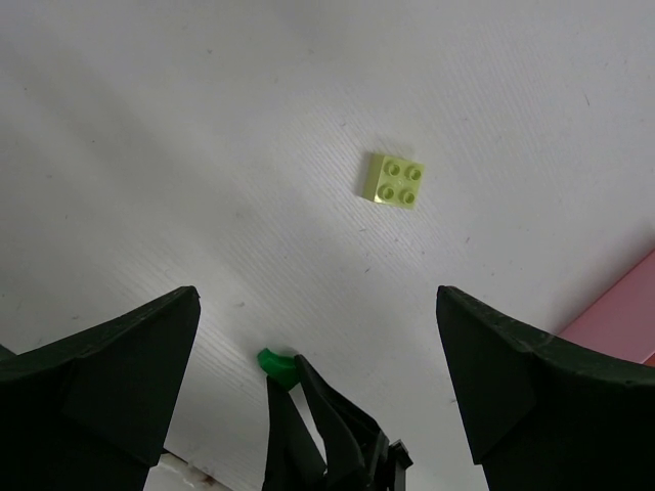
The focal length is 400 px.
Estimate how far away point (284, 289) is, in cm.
28.5
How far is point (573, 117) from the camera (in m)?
0.320
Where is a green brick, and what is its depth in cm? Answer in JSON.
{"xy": [394, 178], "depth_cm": 26.5}
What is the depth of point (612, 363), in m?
0.075
